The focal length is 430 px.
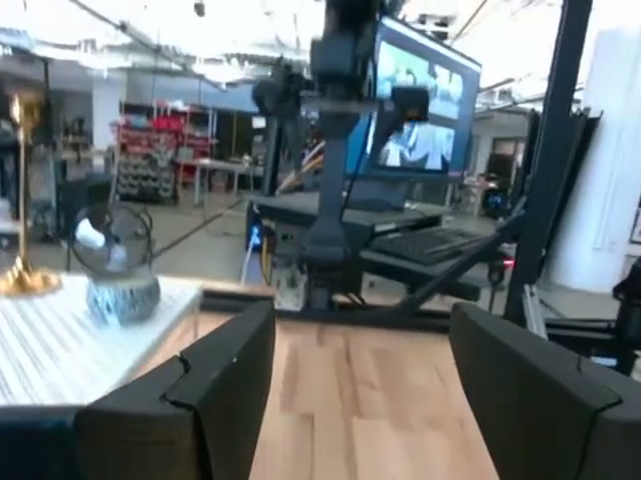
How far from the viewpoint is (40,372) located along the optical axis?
27.9 cm

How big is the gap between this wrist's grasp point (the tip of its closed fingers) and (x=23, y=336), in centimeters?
31.9

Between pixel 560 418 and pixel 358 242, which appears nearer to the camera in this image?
pixel 560 418

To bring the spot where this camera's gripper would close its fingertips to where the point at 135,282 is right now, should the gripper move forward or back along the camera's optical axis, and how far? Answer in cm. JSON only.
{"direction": "forward", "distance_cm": 24.8}

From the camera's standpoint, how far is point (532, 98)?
2865 millimetres

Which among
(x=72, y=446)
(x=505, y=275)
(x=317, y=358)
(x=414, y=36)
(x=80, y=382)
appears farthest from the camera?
(x=414, y=36)

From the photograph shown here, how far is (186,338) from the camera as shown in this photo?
0.565 meters

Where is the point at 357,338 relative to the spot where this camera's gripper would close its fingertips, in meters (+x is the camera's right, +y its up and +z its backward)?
(0.040, -0.119, -0.500)

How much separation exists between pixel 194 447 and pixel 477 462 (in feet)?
1.410

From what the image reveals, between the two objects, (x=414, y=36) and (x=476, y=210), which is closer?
(x=414, y=36)

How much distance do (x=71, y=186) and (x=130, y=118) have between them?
1.076m

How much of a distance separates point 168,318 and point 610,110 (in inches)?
102.36

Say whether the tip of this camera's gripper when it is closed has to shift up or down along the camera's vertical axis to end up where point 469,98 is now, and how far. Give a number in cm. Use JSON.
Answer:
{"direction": "up", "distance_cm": 40.4}

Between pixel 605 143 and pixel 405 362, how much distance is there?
230.2cm

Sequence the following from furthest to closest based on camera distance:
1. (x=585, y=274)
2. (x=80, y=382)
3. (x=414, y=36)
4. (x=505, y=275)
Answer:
1. (x=585, y=274)
2. (x=414, y=36)
3. (x=505, y=275)
4. (x=80, y=382)

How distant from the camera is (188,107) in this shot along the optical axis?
3612 millimetres

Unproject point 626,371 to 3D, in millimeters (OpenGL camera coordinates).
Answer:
(509, -219, -703)

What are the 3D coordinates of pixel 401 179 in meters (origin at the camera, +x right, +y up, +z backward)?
(0.197, 0.148, -1.052)

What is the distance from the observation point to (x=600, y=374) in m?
0.067

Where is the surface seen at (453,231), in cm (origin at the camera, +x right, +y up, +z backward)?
(32.4, 2.1, -105.1)

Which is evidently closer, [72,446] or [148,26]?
[72,446]

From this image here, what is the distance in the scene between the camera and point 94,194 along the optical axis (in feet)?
9.137

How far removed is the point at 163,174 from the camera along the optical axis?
3.616 metres

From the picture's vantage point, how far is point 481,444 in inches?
16.94

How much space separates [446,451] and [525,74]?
3.085m

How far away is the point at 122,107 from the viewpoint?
11.851 ft

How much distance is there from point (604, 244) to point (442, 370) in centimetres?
227.1
